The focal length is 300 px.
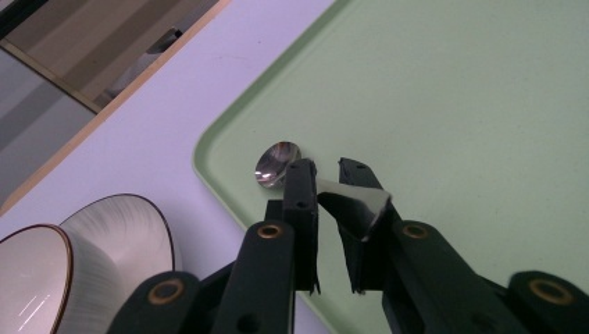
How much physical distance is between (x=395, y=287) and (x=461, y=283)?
0.80 inches

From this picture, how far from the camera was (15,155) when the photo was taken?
3.694ft

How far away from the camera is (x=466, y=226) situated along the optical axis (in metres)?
0.145

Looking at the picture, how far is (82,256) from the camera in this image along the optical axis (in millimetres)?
152

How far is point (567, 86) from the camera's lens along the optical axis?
0.159 metres

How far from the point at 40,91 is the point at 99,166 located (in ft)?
3.568

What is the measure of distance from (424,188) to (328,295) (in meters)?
0.076

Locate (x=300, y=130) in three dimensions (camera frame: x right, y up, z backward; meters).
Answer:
(0.004, 0.028, -0.225)

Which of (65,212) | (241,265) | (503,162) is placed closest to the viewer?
(241,265)

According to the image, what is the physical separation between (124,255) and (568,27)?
333 millimetres

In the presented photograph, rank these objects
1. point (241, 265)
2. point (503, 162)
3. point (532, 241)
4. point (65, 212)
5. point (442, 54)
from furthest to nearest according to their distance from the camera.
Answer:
point (65, 212), point (442, 54), point (503, 162), point (532, 241), point (241, 265)

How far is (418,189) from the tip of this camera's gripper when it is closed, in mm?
77

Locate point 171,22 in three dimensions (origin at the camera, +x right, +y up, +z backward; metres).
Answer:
(-0.543, 0.635, -1.320)

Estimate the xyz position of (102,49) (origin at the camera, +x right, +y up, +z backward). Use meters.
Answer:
(-0.773, 0.472, -1.199)

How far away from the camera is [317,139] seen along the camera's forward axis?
0.213 meters

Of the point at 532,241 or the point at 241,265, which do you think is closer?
the point at 241,265

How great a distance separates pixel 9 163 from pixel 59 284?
1320 mm

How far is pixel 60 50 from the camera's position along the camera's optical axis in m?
1.114

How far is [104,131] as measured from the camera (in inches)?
14.55

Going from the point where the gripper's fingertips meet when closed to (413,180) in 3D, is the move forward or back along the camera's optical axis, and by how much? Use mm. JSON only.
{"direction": "forward", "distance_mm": 54}

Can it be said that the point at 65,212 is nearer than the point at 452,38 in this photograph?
No

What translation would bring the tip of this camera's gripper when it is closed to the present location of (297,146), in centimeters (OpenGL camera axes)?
(-0.7, 2.1, -9.2)

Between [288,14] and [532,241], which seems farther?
[288,14]

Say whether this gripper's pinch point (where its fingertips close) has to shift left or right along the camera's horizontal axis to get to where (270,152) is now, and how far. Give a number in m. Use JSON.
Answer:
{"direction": "left", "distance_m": 0.027}

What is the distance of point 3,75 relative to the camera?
1.023 metres

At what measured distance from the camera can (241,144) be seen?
0.802 ft

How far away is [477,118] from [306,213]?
0.143 metres
